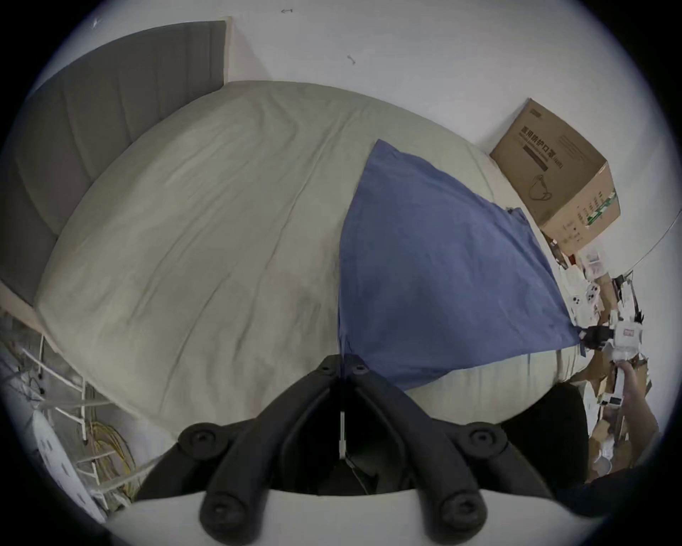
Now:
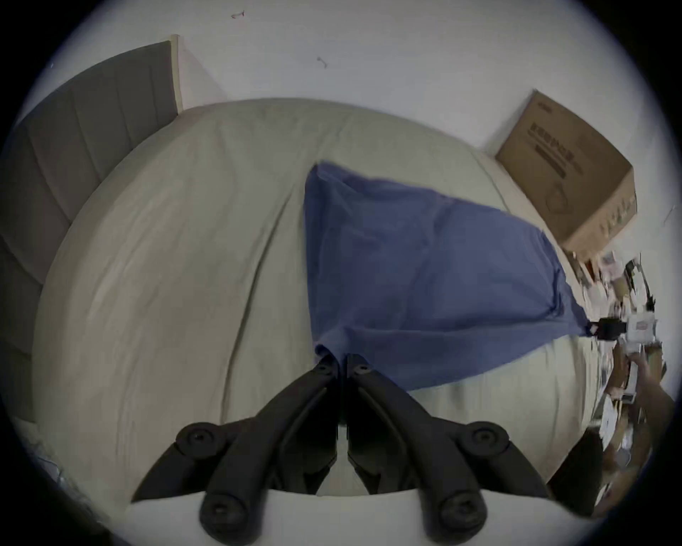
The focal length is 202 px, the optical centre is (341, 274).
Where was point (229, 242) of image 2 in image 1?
[296, 150]
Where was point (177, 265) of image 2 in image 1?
[260, 155]
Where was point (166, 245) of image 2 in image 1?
[249, 147]
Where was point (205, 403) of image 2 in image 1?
[274, 211]
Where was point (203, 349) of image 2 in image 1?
[278, 188]
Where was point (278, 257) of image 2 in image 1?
[326, 160]
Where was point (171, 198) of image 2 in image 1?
[246, 128]
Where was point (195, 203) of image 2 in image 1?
[267, 132]
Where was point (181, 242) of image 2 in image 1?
[261, 147]
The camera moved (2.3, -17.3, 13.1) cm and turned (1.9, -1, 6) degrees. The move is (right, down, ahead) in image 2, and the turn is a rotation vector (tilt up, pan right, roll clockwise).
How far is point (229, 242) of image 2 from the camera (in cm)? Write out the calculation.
Same point in image 1: (296, 150)
Lens distortion: too large to triangulate
Estimated depth ~ 20.2 cm
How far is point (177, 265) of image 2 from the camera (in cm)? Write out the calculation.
Same point in image 1: (260, 155)
Lens distortion: too large to triangulate
Estimated depth ~ 17.6 cm
